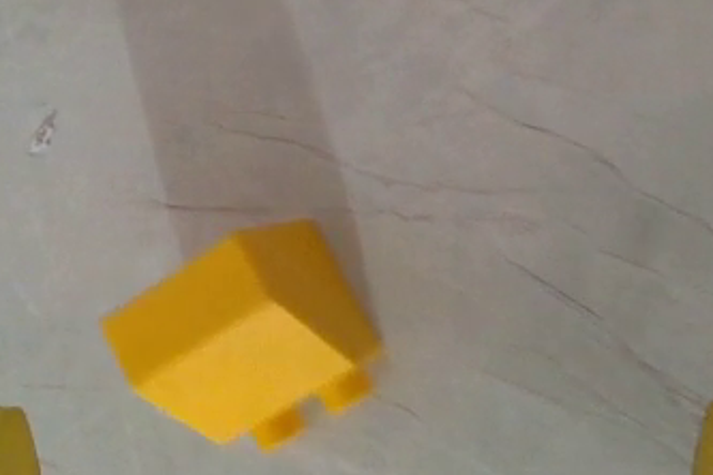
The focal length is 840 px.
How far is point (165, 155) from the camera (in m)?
0.176
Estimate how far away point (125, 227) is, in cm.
17.9
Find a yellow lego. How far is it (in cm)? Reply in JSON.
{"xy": [258, 330], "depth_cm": 13.6}
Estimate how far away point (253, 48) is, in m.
0.170
